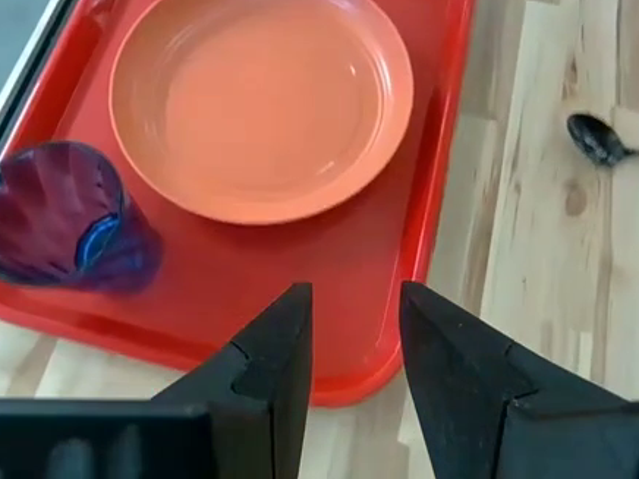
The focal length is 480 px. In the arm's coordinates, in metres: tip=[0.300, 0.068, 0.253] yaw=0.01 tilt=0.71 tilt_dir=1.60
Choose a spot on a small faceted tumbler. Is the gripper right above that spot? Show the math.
Small faceted tumbler: pixel (62, 233)
Where the gripper would land: (339, 372)
Error right in the picture ≈ -0.207 m
Error up in the picture ≈ 0.098 m
Picture right, in the arm's axes = (cos(yaw), sin(yaw)) = (cos(0.01), sin(0.01)) = (1.000, 0.010)
Picture up, in the arm's axes = (-sin(yaw), cos(yaw)) = (-0.010, 1.000)
Move = error right × picture right + error up × picture up = -0.207 × (1.000, 0.010) + 0.098 × (-0.010, 1.000) = (-0.208, 0.096) m
New position = tip + move = (0.300, 0.068) + (-0.208, 0.096) = (0.092, 0.164) m
Length of the move = √((-0.208)² + 0.096²) = 0.229 m
Lined up (within 0.02 m)? 0.229 ≥ 0.02, so no
